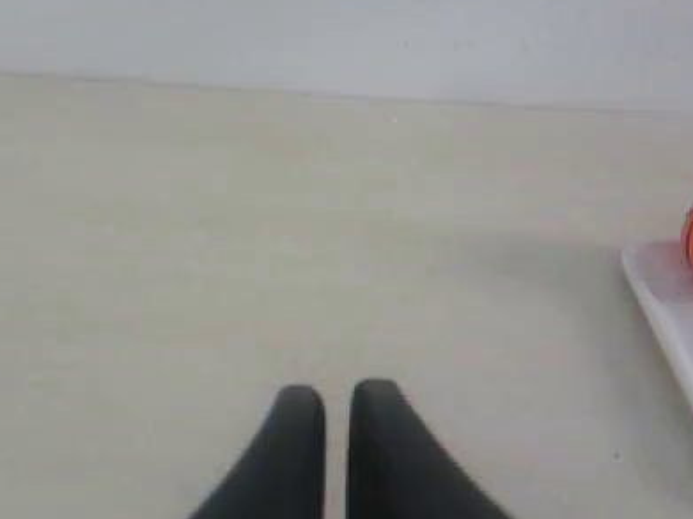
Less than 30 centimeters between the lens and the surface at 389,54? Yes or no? No.
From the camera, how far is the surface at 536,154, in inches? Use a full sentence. The distance between the lens and the surface at 536,154 is 24.2 inches.
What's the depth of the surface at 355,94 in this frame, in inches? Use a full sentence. From the lens, the surface at 355,94 is about 26.8 inches away.
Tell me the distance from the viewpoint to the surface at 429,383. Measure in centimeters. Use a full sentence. From where the picture was taken, the surface at 429,383 is about 40.8 centimeters away.
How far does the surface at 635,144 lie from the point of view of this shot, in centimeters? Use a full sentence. The distance from the camera to the surface at 635,144 is 63.8 centimeters.
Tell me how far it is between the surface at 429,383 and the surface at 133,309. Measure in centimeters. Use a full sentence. The surface at 133,309 lies at a distance from the surface at 429,383 of about 15.4 centimeters.
